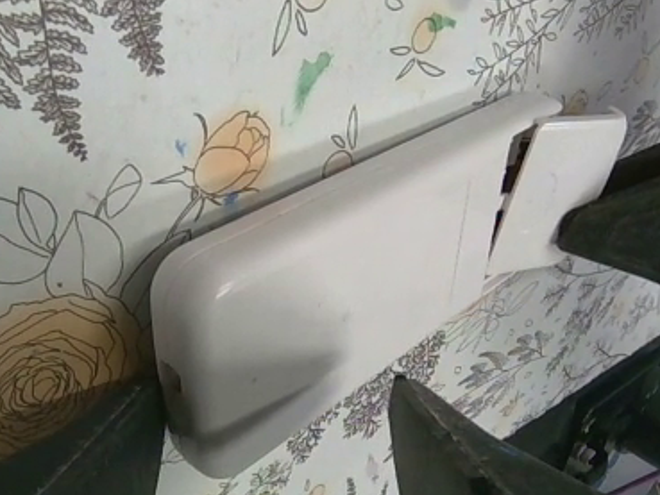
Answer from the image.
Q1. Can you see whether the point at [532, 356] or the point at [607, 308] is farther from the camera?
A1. point at [607, 308]

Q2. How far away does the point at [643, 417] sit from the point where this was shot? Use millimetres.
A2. 447

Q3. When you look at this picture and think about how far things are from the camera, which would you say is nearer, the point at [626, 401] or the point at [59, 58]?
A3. point at [59, 58]

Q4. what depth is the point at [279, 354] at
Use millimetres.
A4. 139

